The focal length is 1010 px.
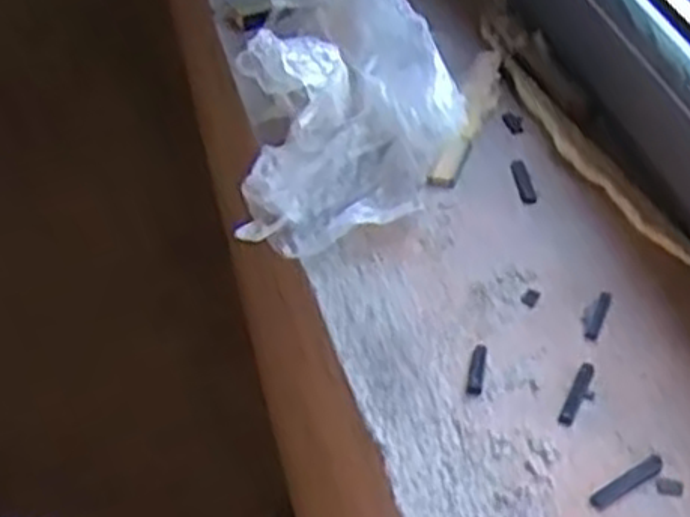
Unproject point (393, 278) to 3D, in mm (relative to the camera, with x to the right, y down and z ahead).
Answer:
(30, 13, 633)

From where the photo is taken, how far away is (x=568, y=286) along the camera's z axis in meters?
0.61

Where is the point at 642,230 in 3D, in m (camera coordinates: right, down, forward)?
(0.188, -0.018, 0.627)

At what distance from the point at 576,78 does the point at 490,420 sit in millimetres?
319

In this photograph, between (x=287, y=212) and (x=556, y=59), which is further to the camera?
(x=556, y=59)

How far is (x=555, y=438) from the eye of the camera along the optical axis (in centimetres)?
53.5

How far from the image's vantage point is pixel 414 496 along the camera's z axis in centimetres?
51.7

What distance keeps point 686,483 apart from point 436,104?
0.28 m

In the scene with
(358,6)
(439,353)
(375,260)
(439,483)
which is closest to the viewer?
(439,483)

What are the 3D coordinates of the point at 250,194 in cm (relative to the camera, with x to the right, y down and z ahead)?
(-6.1, -4.1, 66.8)

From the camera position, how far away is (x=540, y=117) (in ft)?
2.38

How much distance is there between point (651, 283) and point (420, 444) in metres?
0.18

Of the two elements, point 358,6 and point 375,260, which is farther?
point 358,6

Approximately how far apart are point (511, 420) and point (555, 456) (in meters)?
0.03

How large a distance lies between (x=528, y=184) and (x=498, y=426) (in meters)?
0.20

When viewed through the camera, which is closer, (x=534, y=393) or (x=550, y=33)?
(x=534, y=393)

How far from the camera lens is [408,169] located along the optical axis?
0.65 m

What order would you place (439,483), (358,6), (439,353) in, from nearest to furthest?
(439,483)
(439,353)
(358,6)

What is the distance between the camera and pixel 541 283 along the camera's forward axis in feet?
2.02

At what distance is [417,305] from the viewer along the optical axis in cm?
61.3

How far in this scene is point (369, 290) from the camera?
2.064 ft

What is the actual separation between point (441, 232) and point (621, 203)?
122mm

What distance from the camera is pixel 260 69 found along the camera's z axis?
64.5cm
